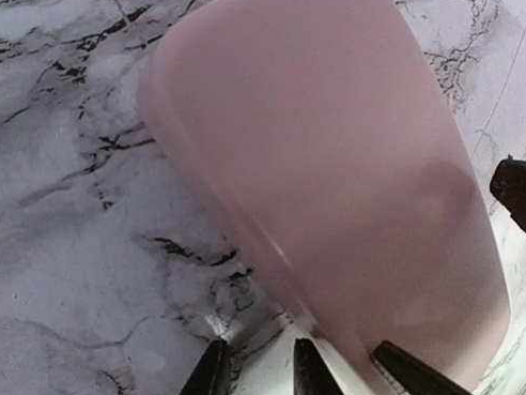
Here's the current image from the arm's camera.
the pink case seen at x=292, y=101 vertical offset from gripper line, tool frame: 70 mm up.
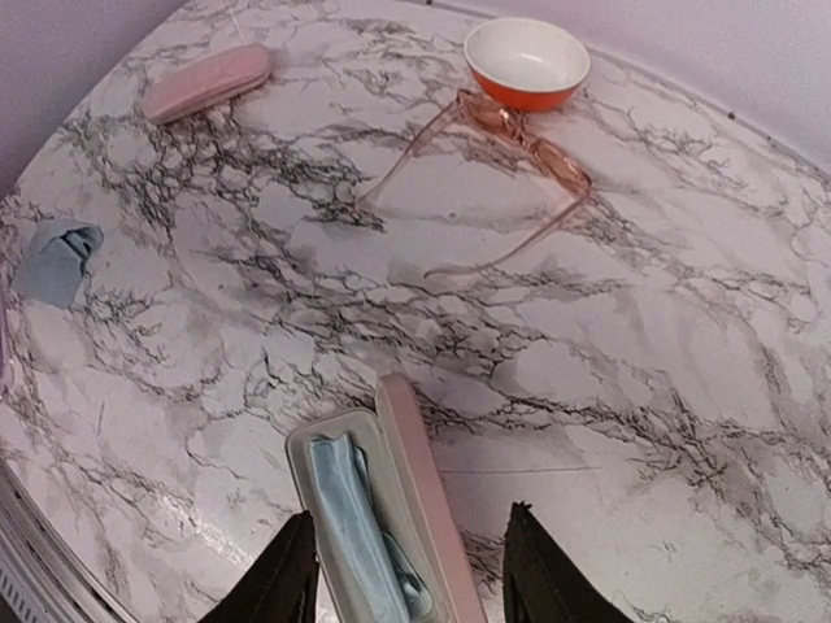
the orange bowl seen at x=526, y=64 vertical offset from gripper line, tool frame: 135 mm up.
